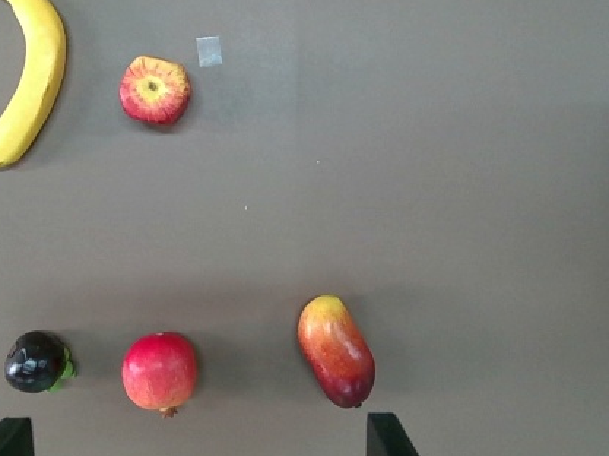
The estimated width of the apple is 7 cm.
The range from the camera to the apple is 54 cm.
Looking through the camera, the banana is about 56 cm away.
